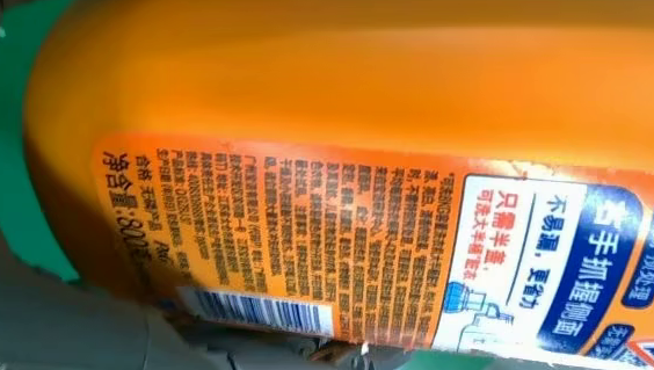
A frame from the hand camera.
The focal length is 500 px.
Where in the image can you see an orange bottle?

column 422, row 147

